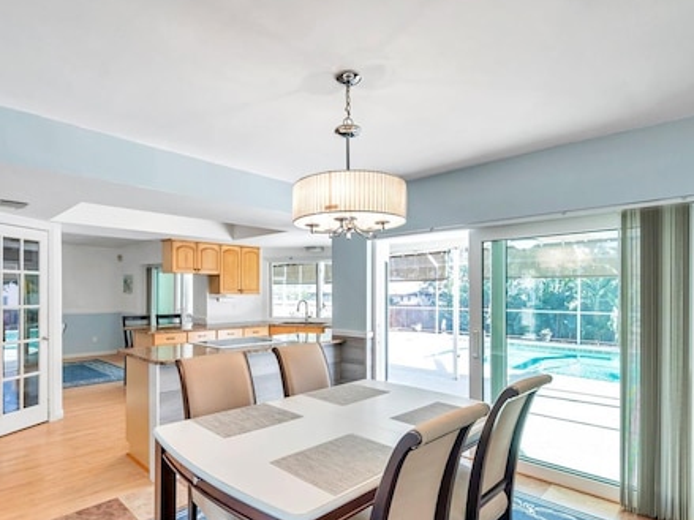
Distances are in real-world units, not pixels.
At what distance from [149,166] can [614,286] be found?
125 inches

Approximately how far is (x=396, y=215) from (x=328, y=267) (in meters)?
5.00

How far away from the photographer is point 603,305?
10.1ft

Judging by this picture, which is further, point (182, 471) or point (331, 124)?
point (331, 124)

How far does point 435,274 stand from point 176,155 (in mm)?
2875

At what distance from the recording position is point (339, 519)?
1302mm

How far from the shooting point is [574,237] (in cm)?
320

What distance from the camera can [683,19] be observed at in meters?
1.74

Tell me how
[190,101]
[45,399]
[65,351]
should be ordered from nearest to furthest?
[190,101] < [45,399] < [65,351]

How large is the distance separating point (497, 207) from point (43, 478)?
386 centimetres

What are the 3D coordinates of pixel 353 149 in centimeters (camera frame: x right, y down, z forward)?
(2, -74, 301)

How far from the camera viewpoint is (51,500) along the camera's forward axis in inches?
99.0

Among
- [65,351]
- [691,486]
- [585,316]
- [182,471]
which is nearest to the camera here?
[182,471]

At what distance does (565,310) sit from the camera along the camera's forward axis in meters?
3.21

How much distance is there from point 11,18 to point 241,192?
1954mm

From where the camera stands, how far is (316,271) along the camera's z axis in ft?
22.8

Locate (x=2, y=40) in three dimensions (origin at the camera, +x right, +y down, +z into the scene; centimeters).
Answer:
(-133, -84, 158)

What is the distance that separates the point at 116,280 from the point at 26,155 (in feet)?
21.5

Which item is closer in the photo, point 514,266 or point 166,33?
point 166,33

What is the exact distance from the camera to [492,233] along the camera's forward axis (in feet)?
11.4

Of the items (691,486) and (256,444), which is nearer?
(256,444)

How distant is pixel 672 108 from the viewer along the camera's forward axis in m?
2.56

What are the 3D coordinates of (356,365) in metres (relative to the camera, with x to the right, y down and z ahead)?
(0.07, 1.03, 4.12)
